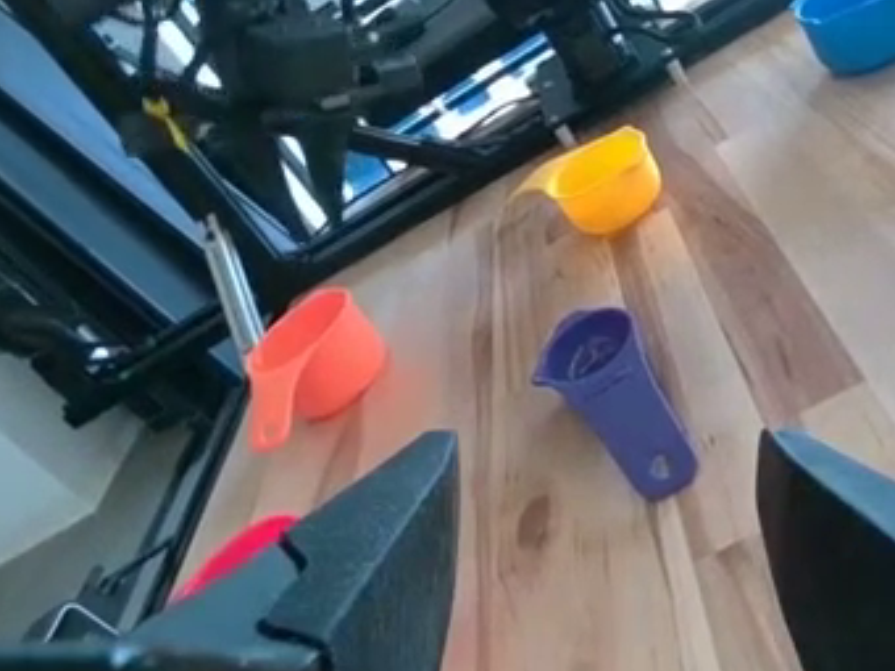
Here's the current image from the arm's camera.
Q1. How much does the wrist need to advance for the fingertips to be even with the yellow cup at pixel column 601, row 182 in inches? Reply in plain English.
A1. Estimated 17.1 in.

Q2. What distance along the pointing axis separates the jaws from the purple cup at pixel column 593, row 367 in inches? Reply in plain English.
A2. Around 12.0 in forward.

